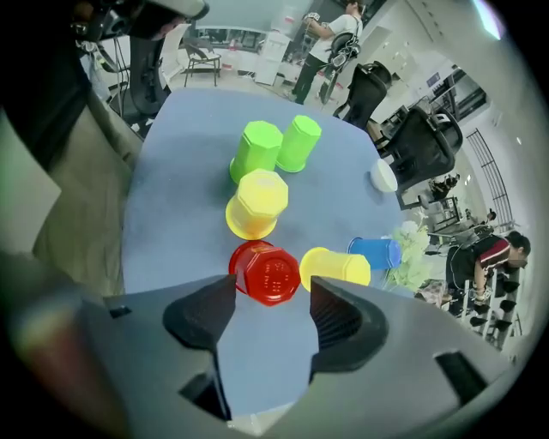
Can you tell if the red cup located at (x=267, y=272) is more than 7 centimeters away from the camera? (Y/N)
Y

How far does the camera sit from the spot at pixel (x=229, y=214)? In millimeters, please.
171

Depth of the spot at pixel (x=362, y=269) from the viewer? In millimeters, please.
127

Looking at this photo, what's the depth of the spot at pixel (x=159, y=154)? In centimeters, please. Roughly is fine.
16

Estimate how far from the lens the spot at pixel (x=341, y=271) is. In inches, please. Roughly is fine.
5

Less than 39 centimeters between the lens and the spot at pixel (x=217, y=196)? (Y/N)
Y

